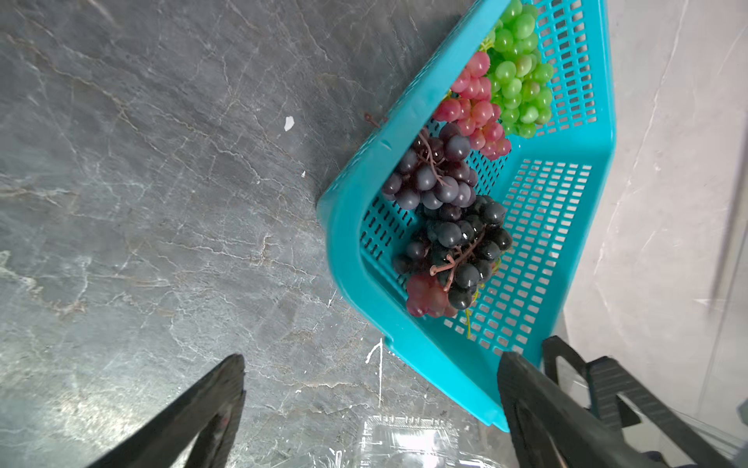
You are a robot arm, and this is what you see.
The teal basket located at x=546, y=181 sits 33 cm from the gripper's fingertips.
